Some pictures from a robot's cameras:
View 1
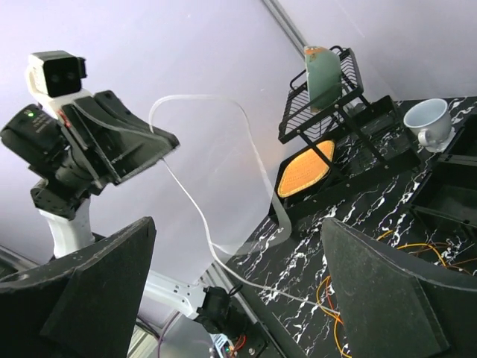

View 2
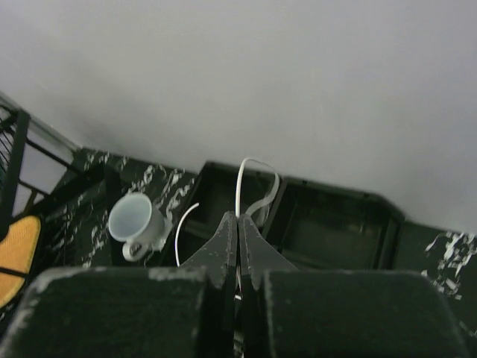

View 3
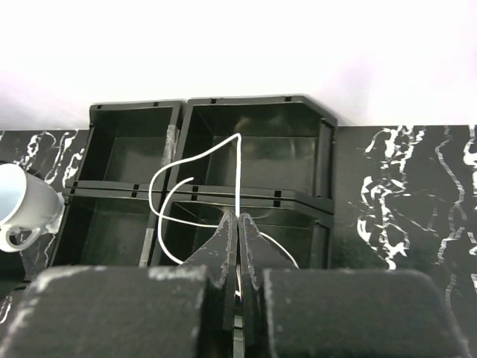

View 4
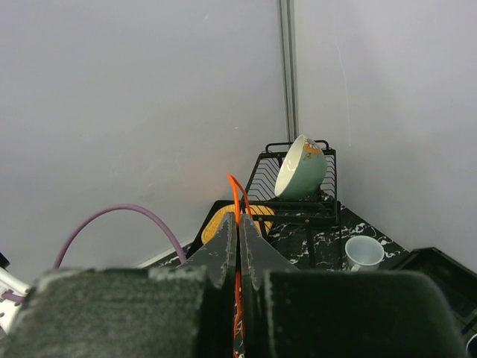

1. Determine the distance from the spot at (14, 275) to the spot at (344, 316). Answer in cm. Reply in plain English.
The vector from the spot at (14, 275) to the spot at (344, 316) has a length of 98.3 cm.
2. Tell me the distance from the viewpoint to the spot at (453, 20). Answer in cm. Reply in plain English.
The z-distance from the camera to the spot at (453, 20) is 45.9 cm.
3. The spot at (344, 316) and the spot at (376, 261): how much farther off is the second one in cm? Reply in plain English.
The distance from the camera to the spot at (376, 261) exceeds that to the spot at (344, 316) by 63.4 cm.
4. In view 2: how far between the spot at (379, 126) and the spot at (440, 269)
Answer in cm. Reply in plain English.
Straight-line distance, the spot at (379, 126) to the spot at (440, 269): 25.1 cm.
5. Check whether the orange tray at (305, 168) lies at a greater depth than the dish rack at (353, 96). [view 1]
yes
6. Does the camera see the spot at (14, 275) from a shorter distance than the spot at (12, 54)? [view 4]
no
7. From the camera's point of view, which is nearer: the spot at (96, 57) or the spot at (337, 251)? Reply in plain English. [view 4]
Comparing the spot at (96, 57) and the spot at (337, 251), the smaller distance from the camera belongs to the spot at (96, 57).
